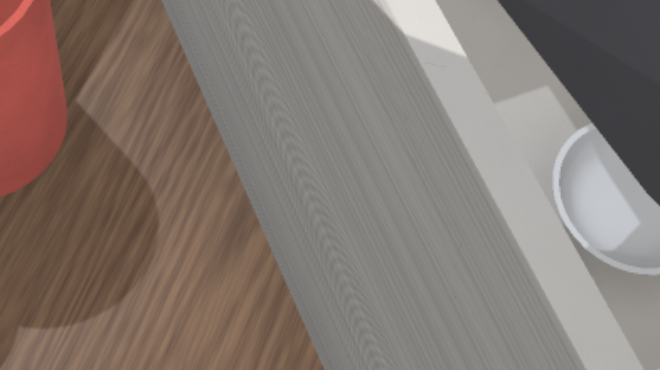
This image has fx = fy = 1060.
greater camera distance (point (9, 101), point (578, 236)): point (578, 236)
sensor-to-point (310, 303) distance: 0.428 meters
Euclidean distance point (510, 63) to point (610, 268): 0.112 meters
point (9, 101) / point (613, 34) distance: 0.228 meters
